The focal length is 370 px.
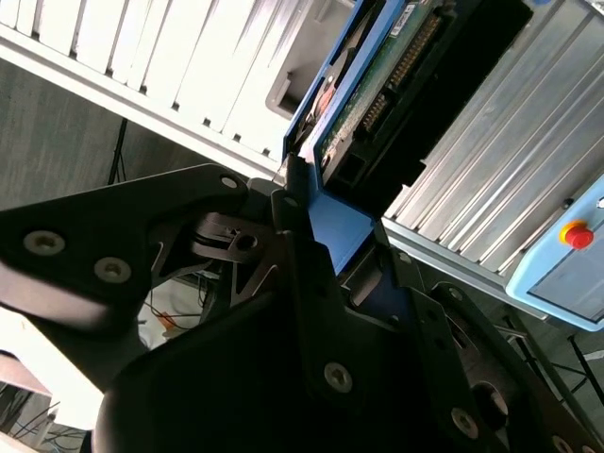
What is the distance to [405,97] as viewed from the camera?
11.2 cm

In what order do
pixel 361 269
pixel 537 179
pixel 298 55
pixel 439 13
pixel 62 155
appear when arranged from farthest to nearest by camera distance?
pixel 62 155
pixel 537 179
pixel 298 55
pixel 361 269
pixel 439 13

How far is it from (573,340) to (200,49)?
7.028 feet

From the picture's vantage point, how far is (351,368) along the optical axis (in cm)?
7.1

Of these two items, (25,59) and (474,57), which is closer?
(474,57)

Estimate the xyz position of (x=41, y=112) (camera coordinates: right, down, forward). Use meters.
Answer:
(-0.852, -0.367, 1.216)

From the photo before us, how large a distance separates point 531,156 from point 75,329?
0.543 meters

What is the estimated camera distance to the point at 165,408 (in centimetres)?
5.5

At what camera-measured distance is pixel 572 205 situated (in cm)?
47.2

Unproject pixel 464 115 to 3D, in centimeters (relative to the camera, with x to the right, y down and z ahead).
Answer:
(19.9, -13.2, 45.0)

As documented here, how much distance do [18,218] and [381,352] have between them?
78mm

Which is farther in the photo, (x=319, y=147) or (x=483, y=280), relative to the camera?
(x=483, y=280)

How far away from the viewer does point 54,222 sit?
0.237 ft

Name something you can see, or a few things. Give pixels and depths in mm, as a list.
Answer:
- red button (577,233): 470 mm

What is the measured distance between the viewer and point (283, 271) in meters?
0.088

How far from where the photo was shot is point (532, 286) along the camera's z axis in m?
0.536

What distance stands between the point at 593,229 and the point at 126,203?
58.7cm

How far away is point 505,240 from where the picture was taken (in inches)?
21.32
